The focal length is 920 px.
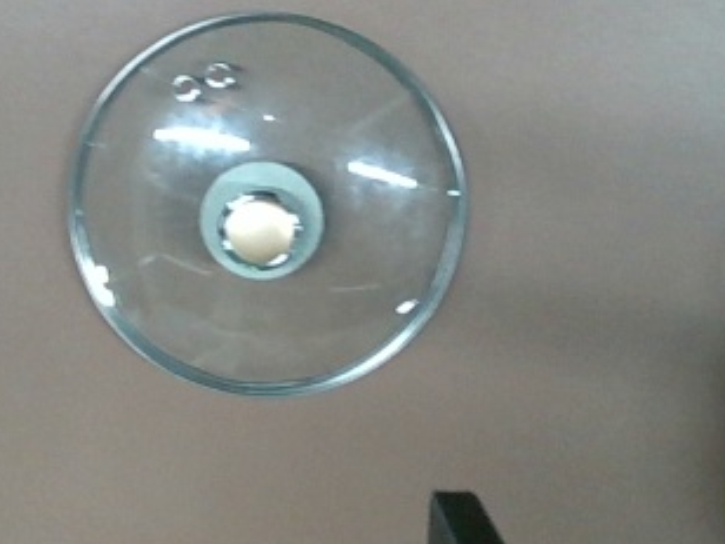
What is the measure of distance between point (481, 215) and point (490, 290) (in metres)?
0.05

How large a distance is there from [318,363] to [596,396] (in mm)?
177

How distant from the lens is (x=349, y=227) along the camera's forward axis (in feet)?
1.87

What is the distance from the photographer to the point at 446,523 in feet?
0.49

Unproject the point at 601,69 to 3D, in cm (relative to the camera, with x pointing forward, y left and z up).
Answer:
(55.7, -13.9, 12.0)

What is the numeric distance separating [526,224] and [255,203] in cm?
17.6

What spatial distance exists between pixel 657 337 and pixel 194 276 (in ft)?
0.96

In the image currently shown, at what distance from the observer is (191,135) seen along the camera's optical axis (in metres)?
0.55

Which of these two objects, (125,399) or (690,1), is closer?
(690,1)

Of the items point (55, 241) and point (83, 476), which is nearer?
point (55, 241)

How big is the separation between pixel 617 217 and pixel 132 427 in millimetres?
333

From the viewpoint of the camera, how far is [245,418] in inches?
23.56

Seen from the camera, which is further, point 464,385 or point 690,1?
point 464,385

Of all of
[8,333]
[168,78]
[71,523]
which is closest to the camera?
[168,78]

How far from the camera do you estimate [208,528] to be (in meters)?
0.62

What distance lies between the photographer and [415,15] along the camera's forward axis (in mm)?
538

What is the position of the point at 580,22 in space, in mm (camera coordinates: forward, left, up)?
(548, -126, 147)

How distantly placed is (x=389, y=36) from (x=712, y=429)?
0.32 meters

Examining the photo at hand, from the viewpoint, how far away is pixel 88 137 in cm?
53.8

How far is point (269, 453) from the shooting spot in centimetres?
60.6

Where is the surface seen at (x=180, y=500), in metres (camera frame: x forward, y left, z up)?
(0.611, 0.122, -0.152)

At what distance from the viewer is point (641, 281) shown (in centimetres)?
59.5

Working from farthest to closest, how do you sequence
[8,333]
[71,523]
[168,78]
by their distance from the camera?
[71,523] > [8,333] > [168,78]
